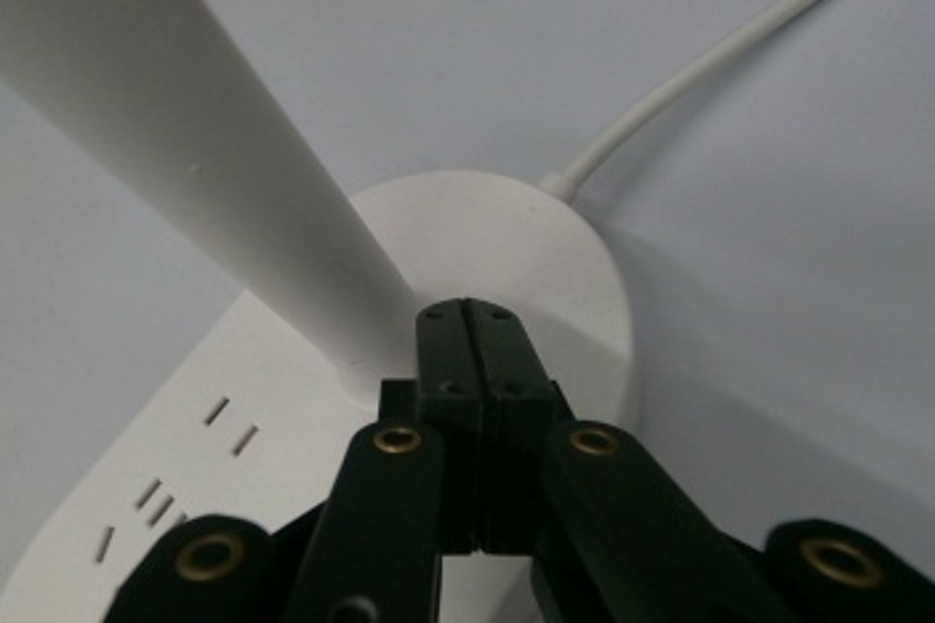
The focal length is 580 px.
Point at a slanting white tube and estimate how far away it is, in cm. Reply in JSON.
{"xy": [115, 54], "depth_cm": 5.8}
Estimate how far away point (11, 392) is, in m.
0.22
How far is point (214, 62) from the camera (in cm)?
6.5
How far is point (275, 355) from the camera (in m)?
0.14
